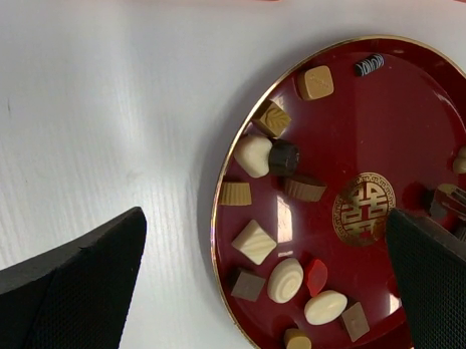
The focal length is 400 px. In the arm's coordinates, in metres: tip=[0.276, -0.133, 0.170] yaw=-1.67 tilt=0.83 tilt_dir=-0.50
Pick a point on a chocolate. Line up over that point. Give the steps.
Chocolate: pixel (283, 279)
Where the gripper would land: (182, 169)
Error right in the picture ≈ 0.079 m
Error up in the picture ≈ -0.095 m
Picture right, in the arm's axes = (cos(yaw), sin(yaw)) = (cos(-1.67), sin(-1.67)) = (-0.099, -0.995)
Picture up, in the arm's axes = (-sin(yaw), cos(yaw)) = (0.995, -0.099)
Move = error right × picture right + error up × picture up = 0.079 × (-0.099, -0.995) + (-0.095) × (0.995, -0.099) = (-0.102, -0.069) m
Target = tip + move = (0.276, -0.133) + (-0.102, -0.069) = (0.174, -0.202) m
Distance to move = √((-0.102)² + (-0.069)²) = 0.123 m
Lined up before moving (within 0.02 m)? 0.123 ≥ 0.02, so no
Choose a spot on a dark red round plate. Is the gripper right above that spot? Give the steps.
Dark red round plate: pixel (424, 119)
Where the gripper would land: (182, 169)
Error right in the picture ≈ 0.227 m
Error up in the picture ≈ 0.037 m
Picture right, in the arm's axes = (cos(yaw), sin(yaw)) = (cos(-1.67), sin(-1.67)) = (-0.099, -0.995)
Picture up, in the arm's axes = (-sin(yaw), cos(yaw)) = (0.995, -0.099)
Move = error right × picture right + error up × picture up = 0.227 × (-0.099, -0.995) + 0.037 × (0.995, -0.099) = (0.014, -0.230) m
Target = tip + move = (0.276, -0.133) + (0.014, -0.230) = (0.290, -0.363) m
Distance to move = √(0.014² + (-0.230)²) = 0.230 m
Lined up (within 0.02 m)? 0.230 ≥ 0.02, so no
